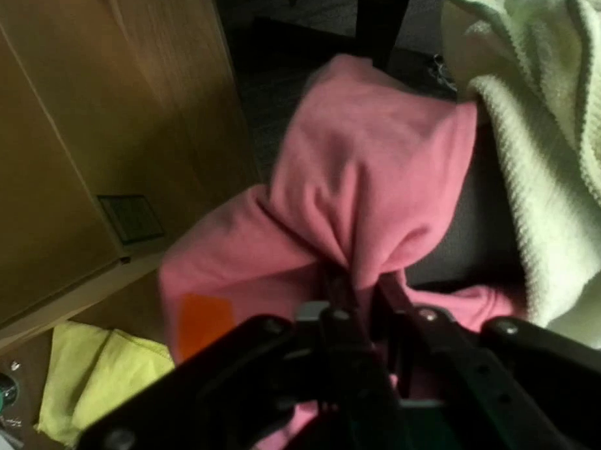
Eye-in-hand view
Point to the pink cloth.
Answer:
x=366, y=169
